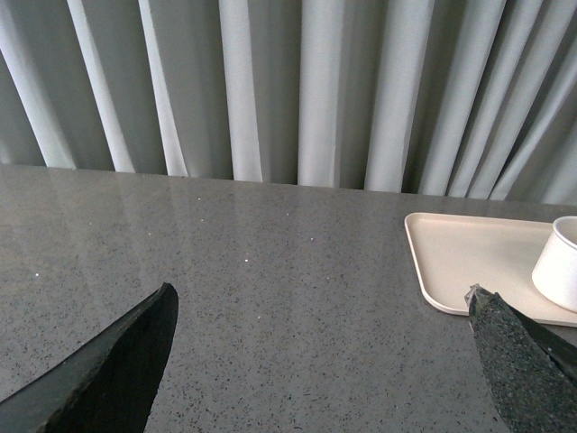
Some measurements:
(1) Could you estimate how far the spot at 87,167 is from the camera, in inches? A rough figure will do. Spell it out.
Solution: thirty-one inches
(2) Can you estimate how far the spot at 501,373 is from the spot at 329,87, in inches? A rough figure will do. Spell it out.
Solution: twenty-two inches
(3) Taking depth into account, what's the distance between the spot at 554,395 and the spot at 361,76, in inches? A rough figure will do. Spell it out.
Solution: twenty-four inches
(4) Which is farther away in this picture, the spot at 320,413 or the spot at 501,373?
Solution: the spot at 320,413
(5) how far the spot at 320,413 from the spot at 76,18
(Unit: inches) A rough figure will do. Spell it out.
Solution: twenty-six inches
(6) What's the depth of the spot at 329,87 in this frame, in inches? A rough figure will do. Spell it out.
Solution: twenty-three inches
